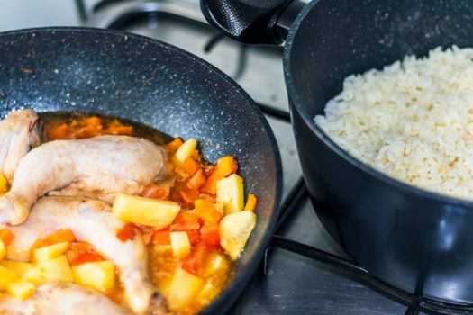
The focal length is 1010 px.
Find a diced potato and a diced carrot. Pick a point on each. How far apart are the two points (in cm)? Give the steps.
Diced potato: pixel (144, 211), depth ≈ 67.5 cm
Diced carrot: pixel (60, 237), depth ≈ 66.8 cm
Offset in the image plane ≈ 5.7 cm
Depth offset = 67.5 − 66.8 = 0.7 cm
Straight-line distance = √(offset in the image plane² + depth offset²) = √(5.7² + 0.7²) = 5.7 cm
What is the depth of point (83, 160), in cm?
70.6
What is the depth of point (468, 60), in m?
0.78
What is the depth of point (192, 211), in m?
0.70
